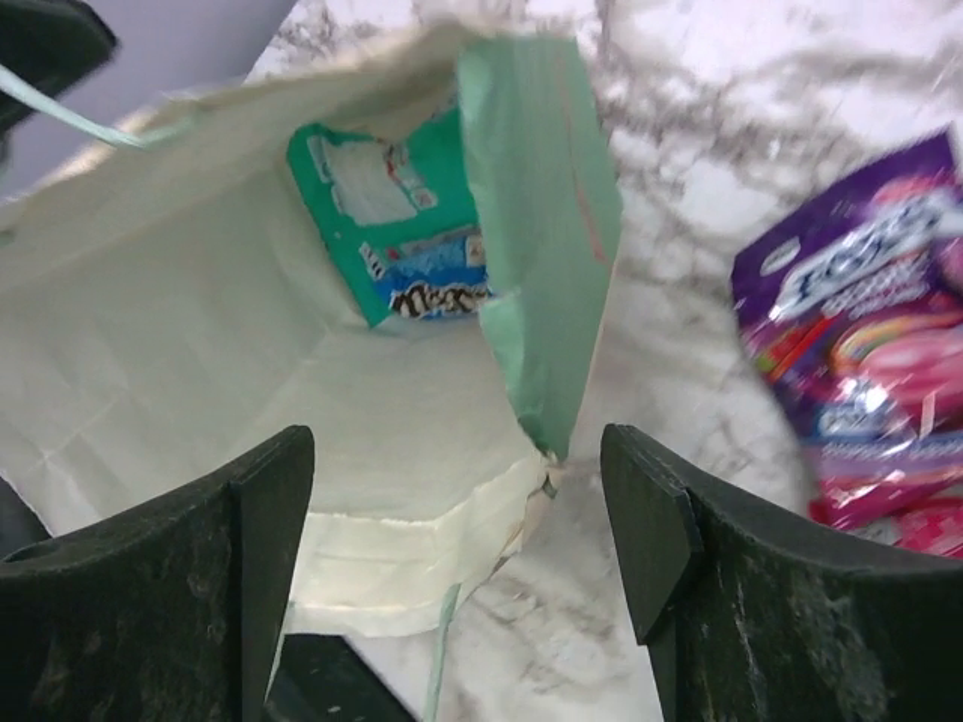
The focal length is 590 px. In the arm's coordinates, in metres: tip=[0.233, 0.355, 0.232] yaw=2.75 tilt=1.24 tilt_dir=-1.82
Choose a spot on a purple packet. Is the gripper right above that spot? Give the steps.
Purple packet: pixel (861, 361)
Going straight down, the gripper lands at: (609, 508)
Offset right in the picture ≈ 0.128 m
Offset up in the picture ≈ 0.056 m
Picture right, in the arm's axes = (cos(yaw), sin(yaw)) = (cos(2.75), sin(2.75)) = (-0.924, 0.382)
Picture up, in the arm's axes = (-sin(yaw), cos(yaw)) = (-0.382, -0.924)
Move = offset right × picture right + offset up × picture up = 0.128 × (-0.924, 0.382) + 0.056 × (-0.382, -0.924) = (-0.140, -0.003) m
Target = tip + move = (0.233, 0.355) + (-0.140, -0.003) = (0.093, 0.352) m
Length of the move = √((-0.140)² + (-0.003)²) = 0.140 m
Lined up (within 0.02 m)? 0.140 ≥ 0.02, so no
